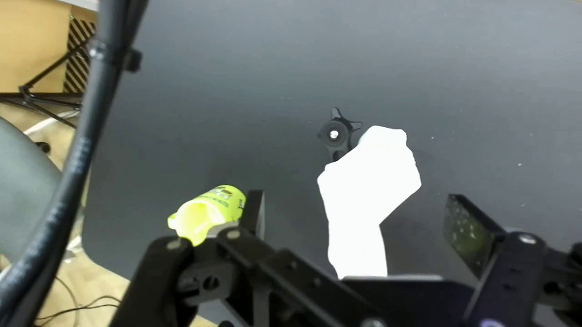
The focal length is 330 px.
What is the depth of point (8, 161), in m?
1.140
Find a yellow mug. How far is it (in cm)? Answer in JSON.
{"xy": [213, 209], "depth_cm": 54.2}
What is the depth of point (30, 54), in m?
1.157
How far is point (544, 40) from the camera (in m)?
0.432
